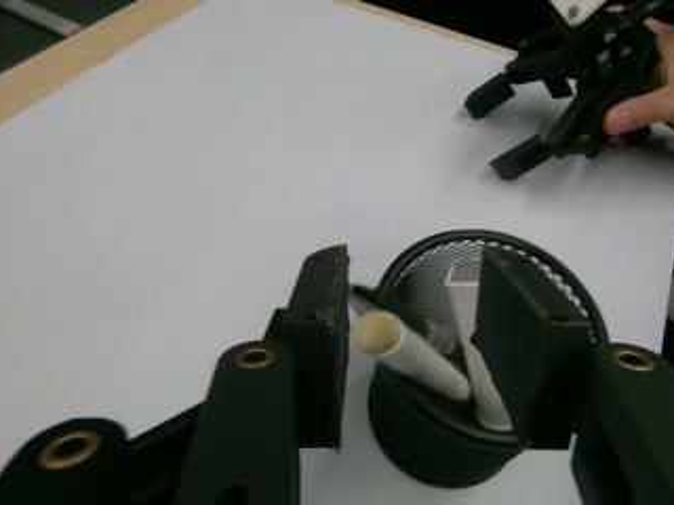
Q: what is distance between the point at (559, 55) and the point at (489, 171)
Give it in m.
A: I'd say 0.098 m.
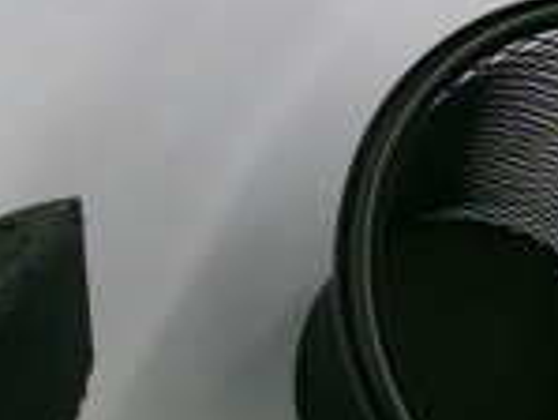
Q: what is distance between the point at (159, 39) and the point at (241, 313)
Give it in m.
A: I'd say 0.081 m.
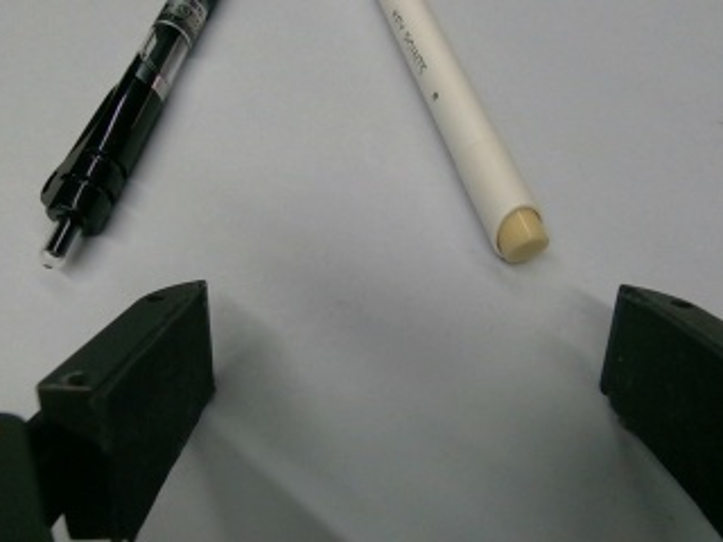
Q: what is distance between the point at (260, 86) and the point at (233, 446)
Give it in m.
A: I'd say 0.101 m.
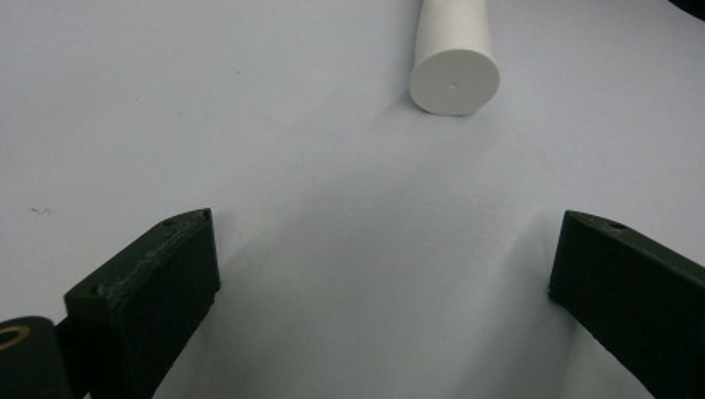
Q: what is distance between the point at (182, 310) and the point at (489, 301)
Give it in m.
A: I'd say 0.076 m.
